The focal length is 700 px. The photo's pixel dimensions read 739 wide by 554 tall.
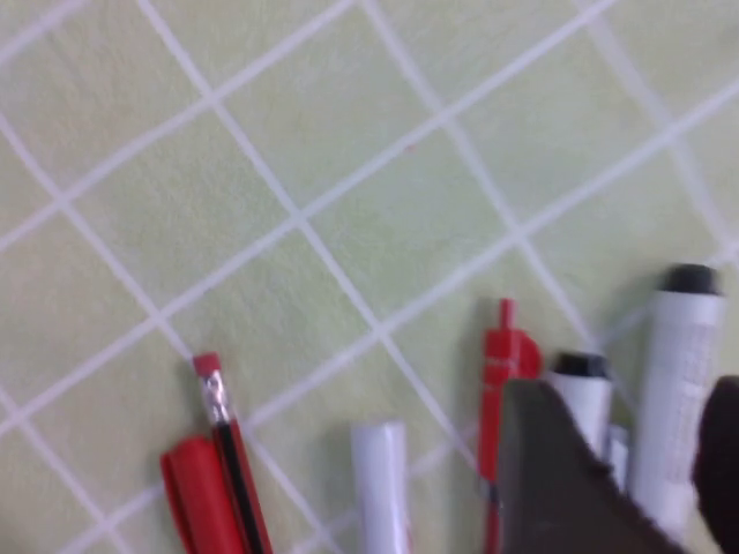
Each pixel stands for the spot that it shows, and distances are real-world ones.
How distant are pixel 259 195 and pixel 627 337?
11.1 cm

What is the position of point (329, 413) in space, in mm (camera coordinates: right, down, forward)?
(-9, 36, 199)

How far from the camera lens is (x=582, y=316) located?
7.81 inches

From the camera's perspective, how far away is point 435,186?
191 mm

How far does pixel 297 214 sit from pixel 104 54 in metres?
0.064

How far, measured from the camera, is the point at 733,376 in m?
0.201

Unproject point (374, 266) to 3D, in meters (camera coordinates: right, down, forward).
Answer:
(0.003, -0.006, 0.194)

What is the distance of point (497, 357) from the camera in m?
0.192

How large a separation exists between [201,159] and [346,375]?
0.235 feet

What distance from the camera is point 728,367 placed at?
0.203m

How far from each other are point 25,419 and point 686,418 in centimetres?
18.0

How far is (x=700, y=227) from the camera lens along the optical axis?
197 millimetres

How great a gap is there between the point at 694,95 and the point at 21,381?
0.655 feet

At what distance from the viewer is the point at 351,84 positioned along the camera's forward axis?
0.612 feet

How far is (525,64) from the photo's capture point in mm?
188

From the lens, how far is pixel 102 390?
195 mm

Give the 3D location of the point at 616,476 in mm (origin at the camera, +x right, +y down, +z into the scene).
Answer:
(71, 53, 197)

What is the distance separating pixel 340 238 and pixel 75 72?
0.265ft
